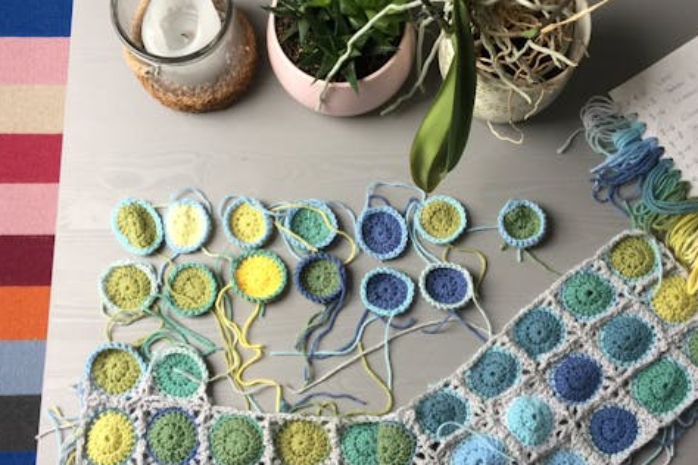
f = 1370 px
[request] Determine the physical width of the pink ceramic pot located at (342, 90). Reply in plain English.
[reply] 108 mm, roughly.
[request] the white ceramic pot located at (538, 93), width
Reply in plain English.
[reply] 115 mm or so.
